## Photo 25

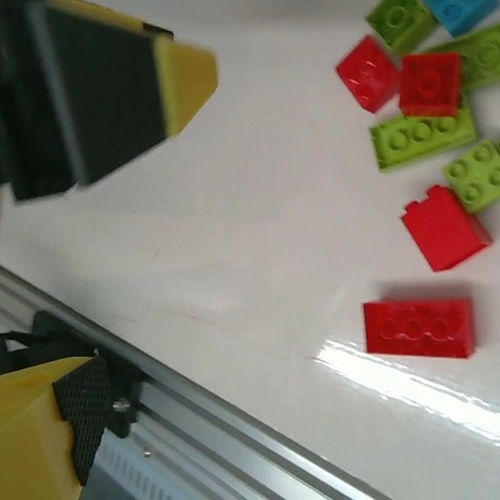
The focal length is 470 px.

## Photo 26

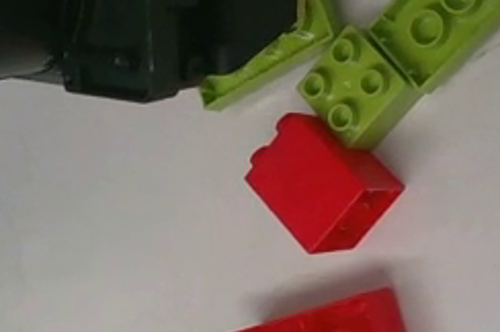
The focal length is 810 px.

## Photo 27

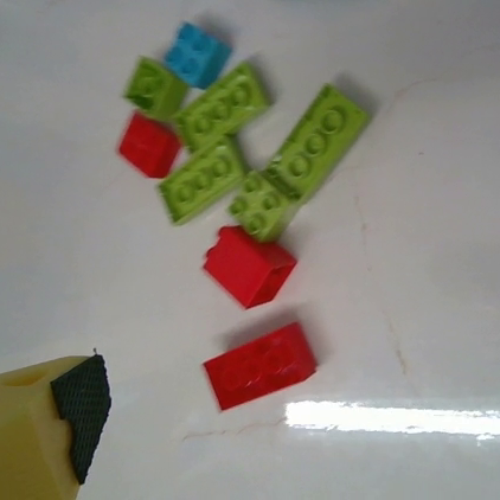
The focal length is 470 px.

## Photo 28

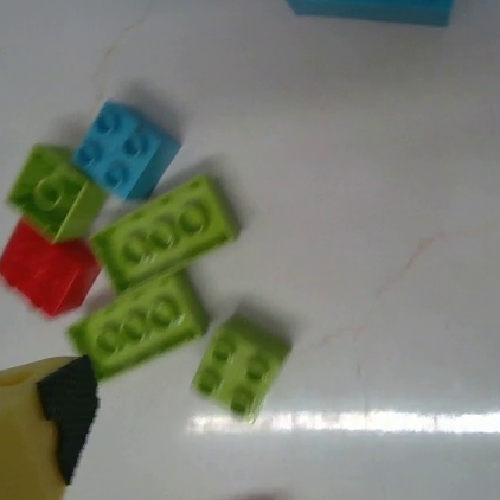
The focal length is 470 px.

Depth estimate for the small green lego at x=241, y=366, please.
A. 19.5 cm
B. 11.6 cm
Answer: A.
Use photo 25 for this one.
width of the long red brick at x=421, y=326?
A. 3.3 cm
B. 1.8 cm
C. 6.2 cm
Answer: A.
